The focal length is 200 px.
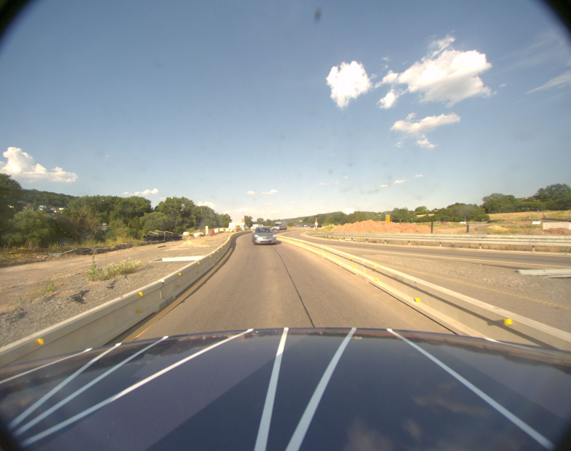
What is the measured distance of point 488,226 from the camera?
7219 centimetres

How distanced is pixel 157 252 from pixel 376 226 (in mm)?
46219

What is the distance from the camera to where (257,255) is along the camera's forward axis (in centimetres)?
1110

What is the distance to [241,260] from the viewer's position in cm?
968

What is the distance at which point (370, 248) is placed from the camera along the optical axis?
1456 centimetres

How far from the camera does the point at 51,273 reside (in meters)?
8.97

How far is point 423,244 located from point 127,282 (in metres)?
19.0

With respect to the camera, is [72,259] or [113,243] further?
[113,243]

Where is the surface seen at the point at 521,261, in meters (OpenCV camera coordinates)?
(10.01, 1.45, 8.54)

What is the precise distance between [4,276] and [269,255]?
37.7 feet

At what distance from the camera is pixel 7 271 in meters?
9.77

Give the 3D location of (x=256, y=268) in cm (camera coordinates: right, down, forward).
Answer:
(-116, 158, 779)

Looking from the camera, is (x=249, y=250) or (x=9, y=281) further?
(x=249, y=250)

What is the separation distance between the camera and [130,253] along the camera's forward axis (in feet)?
52.1

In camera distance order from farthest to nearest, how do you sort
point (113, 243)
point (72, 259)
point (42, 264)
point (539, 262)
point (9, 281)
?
point (113, 243) > point (72, 259) > point (42, 264) > point (539, 262) > point (9, 281)

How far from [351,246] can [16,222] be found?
118053 millimetres

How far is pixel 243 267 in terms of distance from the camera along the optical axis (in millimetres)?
8119

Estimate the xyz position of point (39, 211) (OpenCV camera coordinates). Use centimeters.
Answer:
(-9615, -639, 7805)

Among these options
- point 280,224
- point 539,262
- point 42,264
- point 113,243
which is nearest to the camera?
point 539,262

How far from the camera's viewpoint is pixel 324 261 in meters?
8.75

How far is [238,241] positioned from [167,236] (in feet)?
42.5

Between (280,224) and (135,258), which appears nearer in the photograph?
(135,258)

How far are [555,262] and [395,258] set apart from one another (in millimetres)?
6080
